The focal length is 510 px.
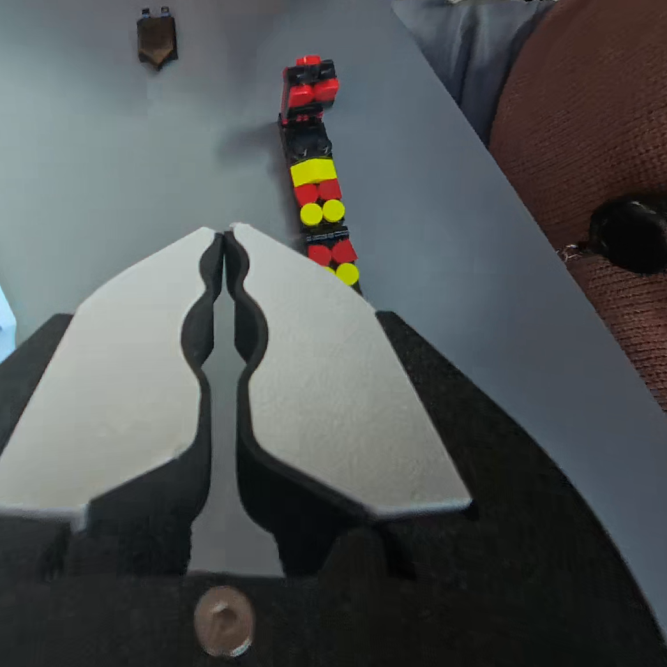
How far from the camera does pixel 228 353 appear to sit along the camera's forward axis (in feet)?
0.60

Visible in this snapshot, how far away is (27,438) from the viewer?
67mm

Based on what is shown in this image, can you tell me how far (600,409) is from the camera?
0.668 feet

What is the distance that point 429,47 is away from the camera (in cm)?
35.5

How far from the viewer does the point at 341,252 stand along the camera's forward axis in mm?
185

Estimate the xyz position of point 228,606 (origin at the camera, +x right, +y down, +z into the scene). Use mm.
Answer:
(-11, 27, 54)

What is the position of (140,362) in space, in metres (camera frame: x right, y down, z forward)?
(-0.032, 0.004, 0.081)

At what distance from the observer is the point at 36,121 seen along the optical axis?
178 millimetres

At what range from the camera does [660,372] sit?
24.9cm

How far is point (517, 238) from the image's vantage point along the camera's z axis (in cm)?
20.7

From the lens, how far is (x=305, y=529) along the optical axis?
0.07m

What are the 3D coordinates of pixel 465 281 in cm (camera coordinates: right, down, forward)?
(4.5, -2.2, 20.1)
